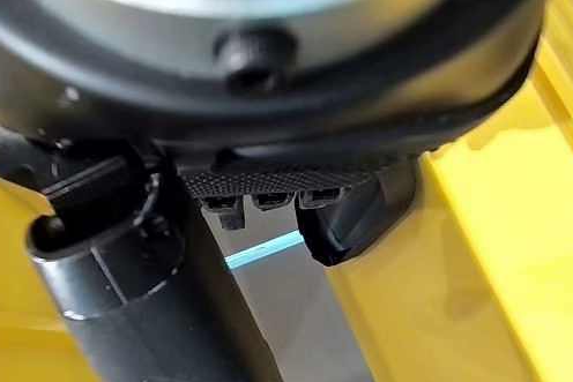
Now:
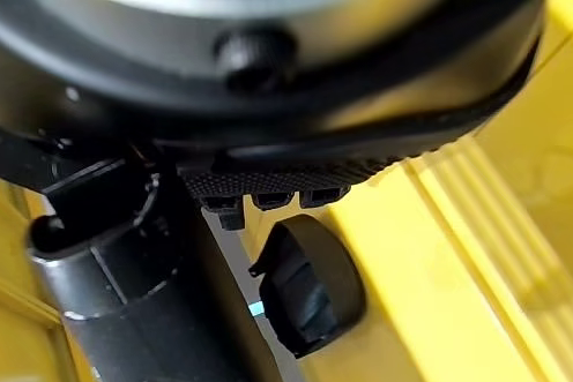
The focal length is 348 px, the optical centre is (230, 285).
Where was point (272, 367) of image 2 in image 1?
on the gripper
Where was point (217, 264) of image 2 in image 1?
on the gripper
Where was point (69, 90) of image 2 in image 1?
on the gripper
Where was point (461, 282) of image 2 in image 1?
[544, 142]
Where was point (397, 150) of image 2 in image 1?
on the gripper
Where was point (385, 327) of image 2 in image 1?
[438, 221]
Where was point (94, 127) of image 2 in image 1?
on the gripper
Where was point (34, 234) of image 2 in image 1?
on the gripper
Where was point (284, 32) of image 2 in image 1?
on the gripper
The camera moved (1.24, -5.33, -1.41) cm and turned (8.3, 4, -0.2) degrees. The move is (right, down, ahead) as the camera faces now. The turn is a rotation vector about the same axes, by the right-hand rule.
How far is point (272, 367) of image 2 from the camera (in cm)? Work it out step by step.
Match in image 1: it moves with the camera, so can't triangulate
Depth ≈ 8.9 cm
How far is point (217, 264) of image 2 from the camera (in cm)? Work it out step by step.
Match in image 1: it moves with the camera, so can't triangulate
Depth ≈ 7.5 cm
